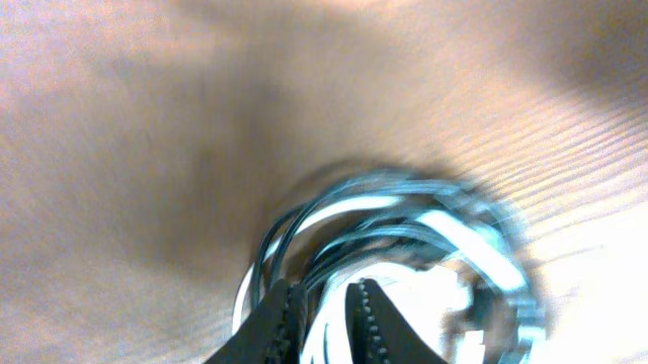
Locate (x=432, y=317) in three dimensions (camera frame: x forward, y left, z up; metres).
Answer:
(0.167, -0.054, -0.069)

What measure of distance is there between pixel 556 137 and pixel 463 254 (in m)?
0.095

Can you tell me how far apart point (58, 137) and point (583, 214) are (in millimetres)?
282

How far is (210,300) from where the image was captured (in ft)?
0.505

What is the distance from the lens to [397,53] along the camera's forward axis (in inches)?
7.32

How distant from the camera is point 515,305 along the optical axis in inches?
6.86

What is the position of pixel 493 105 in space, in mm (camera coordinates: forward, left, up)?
(191, -97, 45)

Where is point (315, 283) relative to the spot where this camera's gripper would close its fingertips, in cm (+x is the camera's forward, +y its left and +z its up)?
(6.1, 0.4, -1.4)

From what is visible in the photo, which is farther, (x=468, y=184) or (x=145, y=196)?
(x=468, y=184)

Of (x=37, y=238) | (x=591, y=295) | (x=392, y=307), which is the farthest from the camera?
(x=591, y=295)

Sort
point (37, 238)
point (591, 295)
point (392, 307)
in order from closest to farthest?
point (392, 307)
point (37, 238)
point (591, 295)

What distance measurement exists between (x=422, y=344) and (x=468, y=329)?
128mm

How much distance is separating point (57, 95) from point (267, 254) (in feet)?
0.416

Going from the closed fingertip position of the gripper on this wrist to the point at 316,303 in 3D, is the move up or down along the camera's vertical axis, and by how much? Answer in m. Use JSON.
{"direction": "down", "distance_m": 0.024}

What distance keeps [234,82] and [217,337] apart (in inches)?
4.93

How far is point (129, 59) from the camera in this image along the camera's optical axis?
0.164m

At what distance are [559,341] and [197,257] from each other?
0.195 metres

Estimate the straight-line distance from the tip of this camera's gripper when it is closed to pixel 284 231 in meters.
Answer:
0.070

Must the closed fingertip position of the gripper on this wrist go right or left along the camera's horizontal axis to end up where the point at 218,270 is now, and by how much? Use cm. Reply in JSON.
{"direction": "left", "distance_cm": 5.1}

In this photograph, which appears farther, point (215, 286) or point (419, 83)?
point (419, 83)

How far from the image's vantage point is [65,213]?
15.0 centimetres

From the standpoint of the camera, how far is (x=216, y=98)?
0.549 ft

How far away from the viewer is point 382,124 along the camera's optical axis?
179 mm

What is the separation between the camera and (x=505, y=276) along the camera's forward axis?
17.5cm

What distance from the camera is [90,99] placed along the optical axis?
0.158 m

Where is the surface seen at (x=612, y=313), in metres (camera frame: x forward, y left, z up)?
(0.183, -0.161, -0.074)
